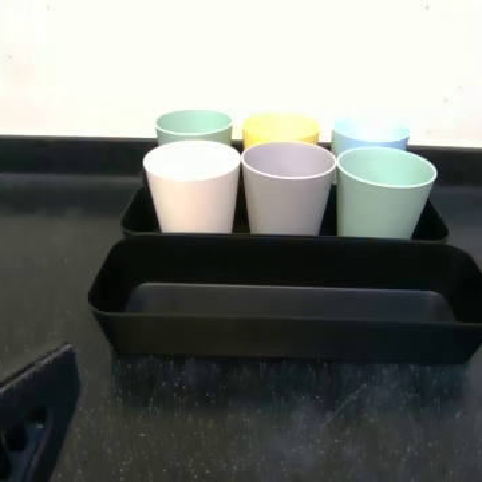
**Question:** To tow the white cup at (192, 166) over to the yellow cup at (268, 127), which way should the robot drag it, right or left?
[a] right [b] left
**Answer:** [a]

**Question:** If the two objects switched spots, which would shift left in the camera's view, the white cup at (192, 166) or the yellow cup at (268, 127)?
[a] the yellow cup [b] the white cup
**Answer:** [a]

